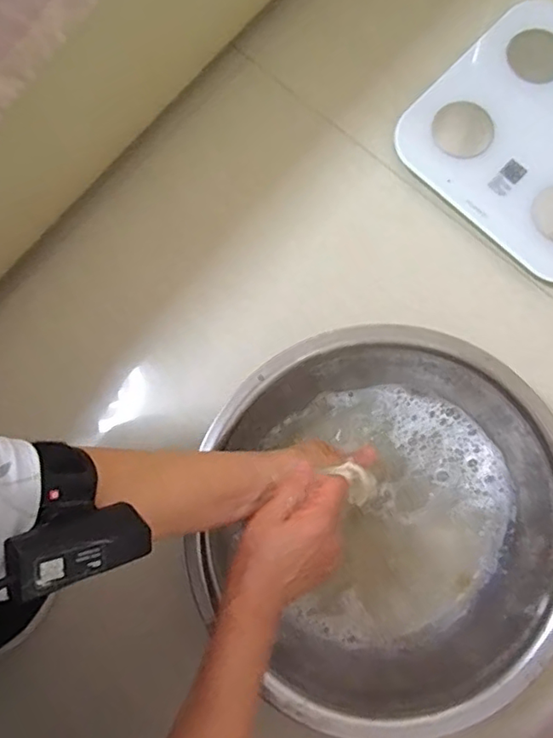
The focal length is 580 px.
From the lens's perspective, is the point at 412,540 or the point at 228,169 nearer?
the point at 412,540

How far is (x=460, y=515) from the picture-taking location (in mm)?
564

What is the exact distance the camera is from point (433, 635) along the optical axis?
0.55m

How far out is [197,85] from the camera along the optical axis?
72.5 cm

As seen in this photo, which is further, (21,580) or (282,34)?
(282,34)

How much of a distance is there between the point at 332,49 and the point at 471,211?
0.953 feet

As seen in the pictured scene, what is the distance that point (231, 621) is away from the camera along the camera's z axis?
40.0 centimetres

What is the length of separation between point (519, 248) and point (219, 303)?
342mm

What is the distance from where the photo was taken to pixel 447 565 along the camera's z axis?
56.3 centimetres

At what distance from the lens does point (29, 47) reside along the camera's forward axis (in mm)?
468

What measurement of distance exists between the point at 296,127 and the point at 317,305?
0.22 m

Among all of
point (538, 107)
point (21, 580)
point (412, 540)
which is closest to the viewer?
point (21, 580)

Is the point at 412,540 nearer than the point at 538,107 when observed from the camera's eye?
Yes

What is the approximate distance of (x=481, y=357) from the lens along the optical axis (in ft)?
1.64

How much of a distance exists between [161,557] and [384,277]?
1.375 ft

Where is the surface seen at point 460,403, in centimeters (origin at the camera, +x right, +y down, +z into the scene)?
(19.1, 3.5, 57.7)

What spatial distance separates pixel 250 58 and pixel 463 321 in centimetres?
41.4

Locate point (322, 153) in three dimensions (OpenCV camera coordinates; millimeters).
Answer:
(55, -254, 678)

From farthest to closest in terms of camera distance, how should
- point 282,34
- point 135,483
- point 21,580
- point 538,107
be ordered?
point 282,34
point 538,107
point 135,483
point 21,580

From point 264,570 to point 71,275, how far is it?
1.382ft

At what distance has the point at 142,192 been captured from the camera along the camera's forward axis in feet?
2.28

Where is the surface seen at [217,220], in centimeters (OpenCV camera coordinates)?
(-6.7, -17.4, 68.4)

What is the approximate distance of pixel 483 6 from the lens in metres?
0.74
